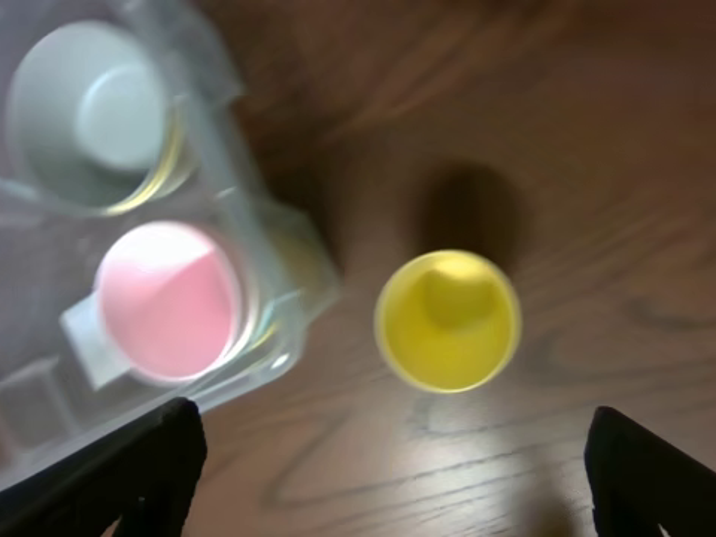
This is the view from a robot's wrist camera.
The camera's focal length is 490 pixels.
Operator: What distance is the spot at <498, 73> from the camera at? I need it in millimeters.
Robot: 316 mm
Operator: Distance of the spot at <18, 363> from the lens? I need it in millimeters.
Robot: 455 mm
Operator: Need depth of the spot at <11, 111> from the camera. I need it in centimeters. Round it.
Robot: 34 cm
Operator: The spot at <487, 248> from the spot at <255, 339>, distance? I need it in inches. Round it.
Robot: 7 in
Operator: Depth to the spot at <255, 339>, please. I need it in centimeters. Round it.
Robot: 23 cm
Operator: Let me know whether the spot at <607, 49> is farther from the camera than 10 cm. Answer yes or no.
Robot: yes
